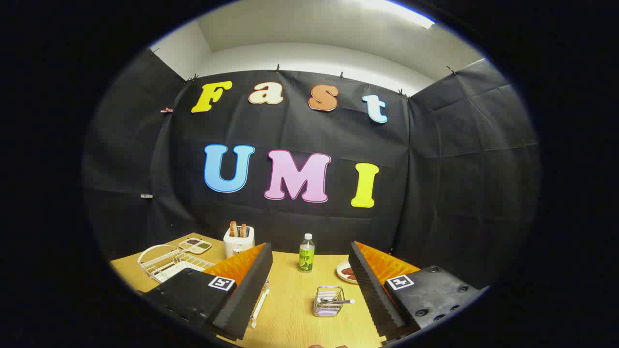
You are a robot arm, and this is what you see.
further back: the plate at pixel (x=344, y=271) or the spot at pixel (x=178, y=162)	The spot at pixel (x=178, y=162).
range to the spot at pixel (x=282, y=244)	805 mm.
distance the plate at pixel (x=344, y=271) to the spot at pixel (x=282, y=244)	398 mm.
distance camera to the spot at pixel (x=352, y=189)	887 mm.
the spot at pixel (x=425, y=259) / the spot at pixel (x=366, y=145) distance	902 mm.
